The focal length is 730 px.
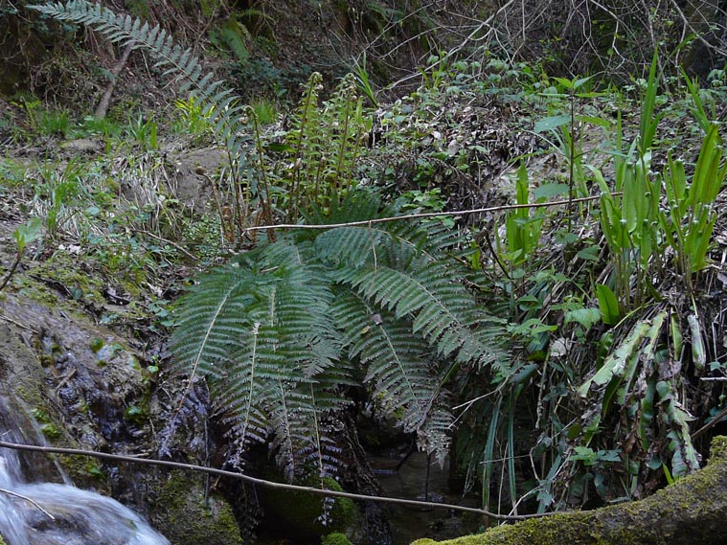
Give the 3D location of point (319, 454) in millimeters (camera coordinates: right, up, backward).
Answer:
(-153, -632, -2527)

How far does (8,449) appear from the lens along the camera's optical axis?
91.8 inches

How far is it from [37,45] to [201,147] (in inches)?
118

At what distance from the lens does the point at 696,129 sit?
3.57m

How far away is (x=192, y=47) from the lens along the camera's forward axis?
7867 mm

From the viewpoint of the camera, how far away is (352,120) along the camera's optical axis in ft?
12.2

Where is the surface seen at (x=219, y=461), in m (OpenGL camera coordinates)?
(-0.56, -0.73, -2.82)

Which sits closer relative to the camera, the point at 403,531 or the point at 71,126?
the point at 403,531

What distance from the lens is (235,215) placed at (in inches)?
148

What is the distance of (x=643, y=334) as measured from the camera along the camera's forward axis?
7.79ft

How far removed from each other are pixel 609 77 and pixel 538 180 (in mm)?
2415

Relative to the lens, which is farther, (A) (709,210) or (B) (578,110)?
(B) (578,110)

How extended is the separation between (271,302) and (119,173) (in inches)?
80.6

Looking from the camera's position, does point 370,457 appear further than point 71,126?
No

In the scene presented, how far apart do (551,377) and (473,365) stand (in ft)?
0.91

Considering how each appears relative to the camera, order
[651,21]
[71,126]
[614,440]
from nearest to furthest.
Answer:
[614,440] < [651,21] < [71,126]

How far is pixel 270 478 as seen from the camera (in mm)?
2991

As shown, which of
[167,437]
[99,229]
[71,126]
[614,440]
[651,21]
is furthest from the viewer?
[71,126]

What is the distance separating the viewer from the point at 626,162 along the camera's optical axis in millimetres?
2628

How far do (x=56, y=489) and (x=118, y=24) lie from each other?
210 centimetres

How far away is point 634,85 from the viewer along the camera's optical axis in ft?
16.0

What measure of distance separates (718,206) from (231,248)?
2175mm

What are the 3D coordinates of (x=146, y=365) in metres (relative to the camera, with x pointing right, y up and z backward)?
(-0.91, -0.39, -3.05)
